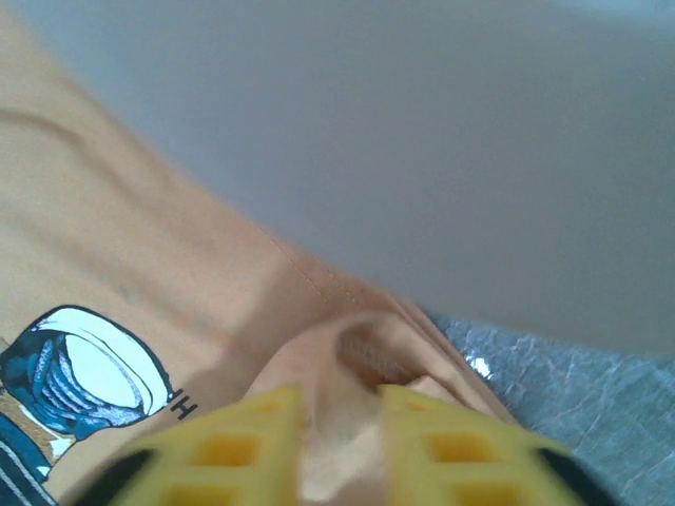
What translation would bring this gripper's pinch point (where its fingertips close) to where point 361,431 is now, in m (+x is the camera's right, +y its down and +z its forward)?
(0.006, 0.021, 0.032)

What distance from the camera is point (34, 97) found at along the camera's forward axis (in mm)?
122

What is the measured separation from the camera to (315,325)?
135 mm

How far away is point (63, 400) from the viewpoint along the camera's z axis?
0.480 feet

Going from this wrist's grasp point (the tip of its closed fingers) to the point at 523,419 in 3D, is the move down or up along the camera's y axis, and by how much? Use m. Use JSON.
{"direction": "down", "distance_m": 0.023}

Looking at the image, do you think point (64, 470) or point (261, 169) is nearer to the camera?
point (261, 169)

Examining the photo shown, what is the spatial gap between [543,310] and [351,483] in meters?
0.082

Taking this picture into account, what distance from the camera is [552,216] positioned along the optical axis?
123mm

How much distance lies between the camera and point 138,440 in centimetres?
14.9

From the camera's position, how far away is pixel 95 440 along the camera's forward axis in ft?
0.494

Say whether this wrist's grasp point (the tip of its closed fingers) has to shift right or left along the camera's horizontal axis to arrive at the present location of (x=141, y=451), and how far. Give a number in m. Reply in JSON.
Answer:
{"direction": "left", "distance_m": 0.032}

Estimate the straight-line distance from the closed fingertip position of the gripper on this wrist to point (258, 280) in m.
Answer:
0.054

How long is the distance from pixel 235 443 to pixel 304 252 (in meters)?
0.067

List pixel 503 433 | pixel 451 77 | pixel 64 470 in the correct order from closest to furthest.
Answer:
pixel 503 433, pixel 451 77, pixel 64 470

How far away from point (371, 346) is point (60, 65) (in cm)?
12.5

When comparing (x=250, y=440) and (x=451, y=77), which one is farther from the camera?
(x=451, y=77)

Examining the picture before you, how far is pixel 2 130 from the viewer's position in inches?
4.93

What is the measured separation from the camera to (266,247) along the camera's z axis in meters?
0.130

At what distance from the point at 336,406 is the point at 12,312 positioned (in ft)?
0.378

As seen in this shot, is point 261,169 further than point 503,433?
Yes

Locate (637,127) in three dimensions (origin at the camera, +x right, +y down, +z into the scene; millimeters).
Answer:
(84, -35, 116)

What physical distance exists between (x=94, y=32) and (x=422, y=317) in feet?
0.424

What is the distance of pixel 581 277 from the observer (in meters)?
0.127

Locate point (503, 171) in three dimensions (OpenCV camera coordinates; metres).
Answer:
(0.048, -0.023, 0.121)

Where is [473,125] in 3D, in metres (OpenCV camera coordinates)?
(0.038, -0.036, 0.118)

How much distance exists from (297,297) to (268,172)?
41mm

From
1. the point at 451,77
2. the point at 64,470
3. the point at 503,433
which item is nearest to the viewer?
the point at 503,433
